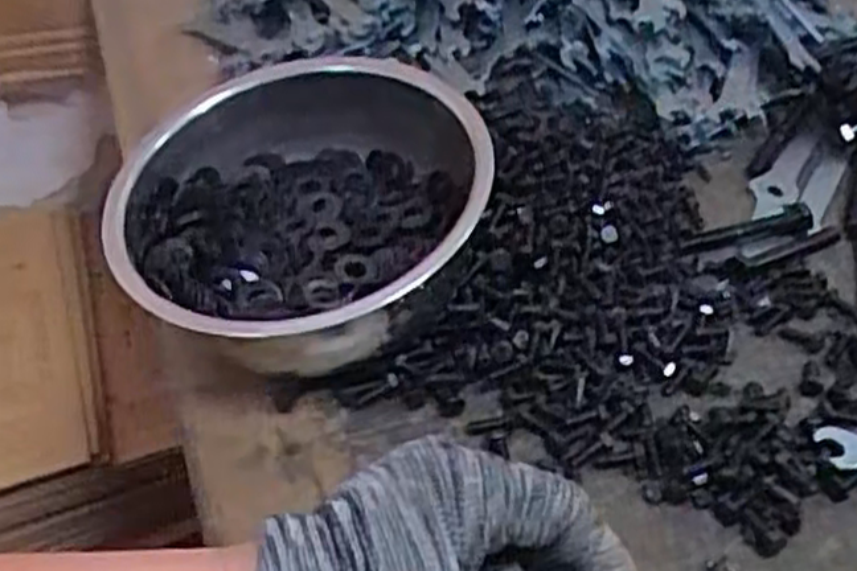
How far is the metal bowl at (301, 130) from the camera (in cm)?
46.7
